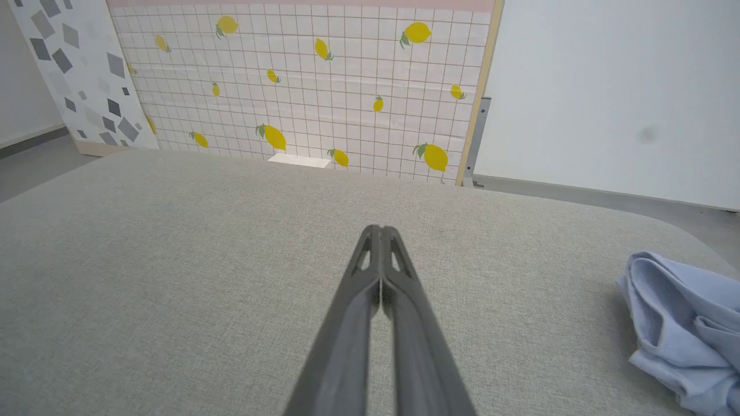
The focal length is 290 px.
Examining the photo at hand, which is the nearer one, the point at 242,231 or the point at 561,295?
the point at 561,295

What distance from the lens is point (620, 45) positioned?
2.659 feet

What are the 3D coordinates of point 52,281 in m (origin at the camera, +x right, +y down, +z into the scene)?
(-0.322, 0.076, 0.273)

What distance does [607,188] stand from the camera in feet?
3.433

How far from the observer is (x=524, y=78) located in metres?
0.910

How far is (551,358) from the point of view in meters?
0.224

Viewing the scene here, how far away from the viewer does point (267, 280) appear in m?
0.278

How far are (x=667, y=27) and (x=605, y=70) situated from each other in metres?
0.183

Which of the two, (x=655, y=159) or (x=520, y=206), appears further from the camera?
(x=655, y=159)

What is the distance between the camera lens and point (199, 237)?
1.069ft

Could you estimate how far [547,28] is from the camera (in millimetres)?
829

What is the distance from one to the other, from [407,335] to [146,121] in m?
1.491

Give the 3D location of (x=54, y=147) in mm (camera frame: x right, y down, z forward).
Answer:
(-1735, -328, 1481)

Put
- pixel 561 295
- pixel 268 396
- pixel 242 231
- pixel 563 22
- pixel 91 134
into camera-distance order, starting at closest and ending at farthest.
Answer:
1. pixel 268 396
2. pixel 561 295
3. pixel 242 231
4. pixel 563 22
5. pixel 91 134

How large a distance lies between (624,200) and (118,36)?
1.955m

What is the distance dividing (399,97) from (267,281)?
29.86 inches

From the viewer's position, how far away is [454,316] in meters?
0.252

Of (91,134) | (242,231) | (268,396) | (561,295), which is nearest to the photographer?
(268,396)

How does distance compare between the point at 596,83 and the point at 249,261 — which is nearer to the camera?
the point at 249,261

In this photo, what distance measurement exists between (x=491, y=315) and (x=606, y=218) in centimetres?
30.1

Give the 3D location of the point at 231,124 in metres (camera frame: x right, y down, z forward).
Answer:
(-0.525, -0.313, 1.075)

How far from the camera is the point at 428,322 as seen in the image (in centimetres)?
6.8

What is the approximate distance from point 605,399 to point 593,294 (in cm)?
10.9
